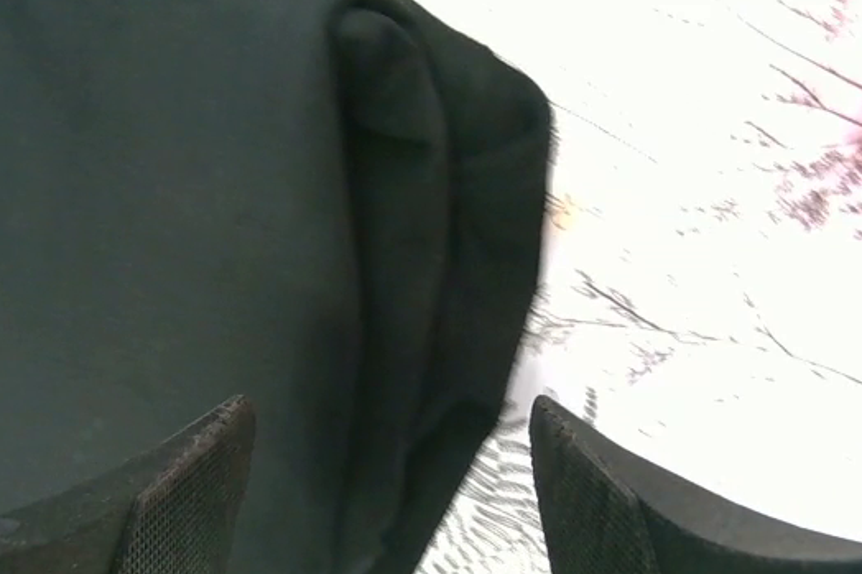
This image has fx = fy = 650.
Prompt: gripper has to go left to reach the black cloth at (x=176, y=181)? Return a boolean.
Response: true

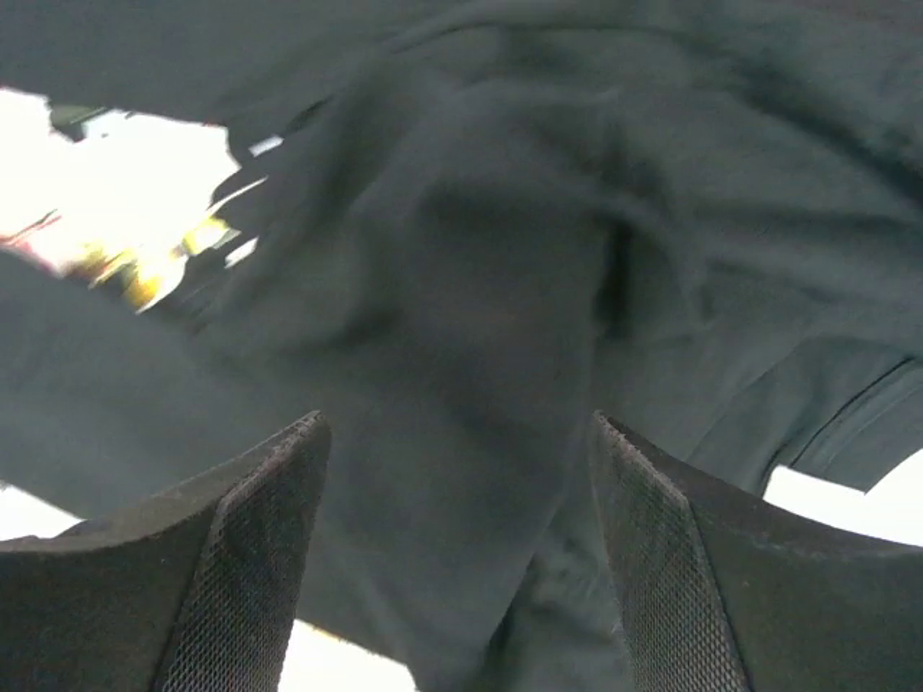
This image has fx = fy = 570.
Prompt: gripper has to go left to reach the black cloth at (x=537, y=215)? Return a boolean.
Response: false

